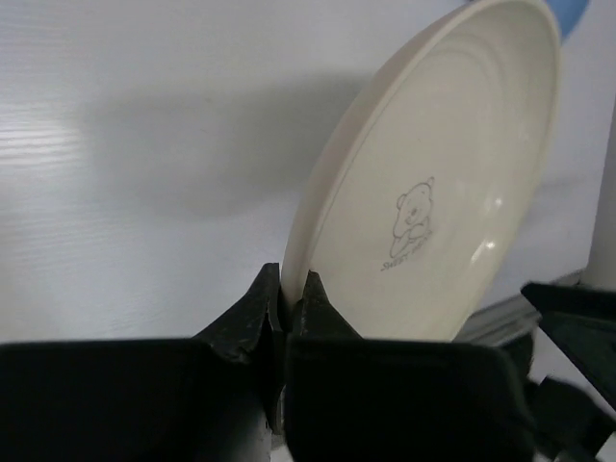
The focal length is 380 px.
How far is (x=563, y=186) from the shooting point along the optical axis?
21.07 inches

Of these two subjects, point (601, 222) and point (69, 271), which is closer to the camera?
point (69, 271)

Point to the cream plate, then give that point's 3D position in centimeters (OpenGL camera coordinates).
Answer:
(433,183), at (6.4, 2.6, -19.1)

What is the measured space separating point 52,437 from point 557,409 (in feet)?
1.76

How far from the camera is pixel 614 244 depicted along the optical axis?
63.1cm

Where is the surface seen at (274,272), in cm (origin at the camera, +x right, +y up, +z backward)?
(-1.2, -1.3, -13.4)

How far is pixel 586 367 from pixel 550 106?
0.15 m

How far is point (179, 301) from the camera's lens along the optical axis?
31.4 cm

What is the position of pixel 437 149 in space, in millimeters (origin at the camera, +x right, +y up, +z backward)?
(62, 41, -181)

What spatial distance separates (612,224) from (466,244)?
560 mm

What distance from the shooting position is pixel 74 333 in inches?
11.08

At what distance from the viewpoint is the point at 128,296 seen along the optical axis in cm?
29.4

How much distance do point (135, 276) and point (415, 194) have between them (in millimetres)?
222

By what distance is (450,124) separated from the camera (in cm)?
17.9

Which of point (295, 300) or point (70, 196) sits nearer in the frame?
point (295, 300)

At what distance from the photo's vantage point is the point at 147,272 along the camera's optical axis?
29.7cm

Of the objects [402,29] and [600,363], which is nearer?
[600,363]

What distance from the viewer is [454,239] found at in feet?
0.74
